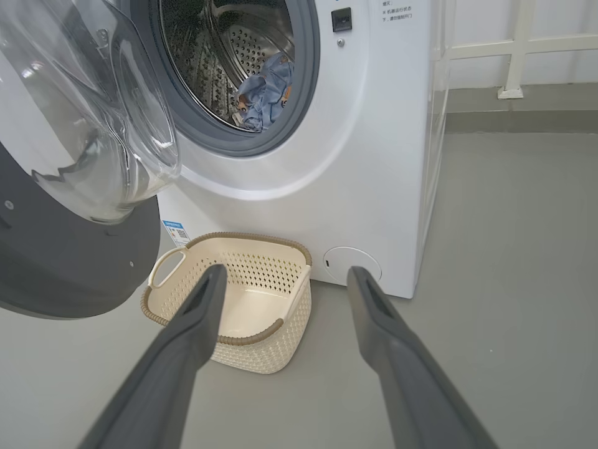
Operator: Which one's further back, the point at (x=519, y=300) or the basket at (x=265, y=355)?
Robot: The point at (x=519, y=300).
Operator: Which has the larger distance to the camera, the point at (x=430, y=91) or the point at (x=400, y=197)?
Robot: The point at (x=400, y=197).
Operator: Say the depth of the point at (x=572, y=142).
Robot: About 90.6cm.
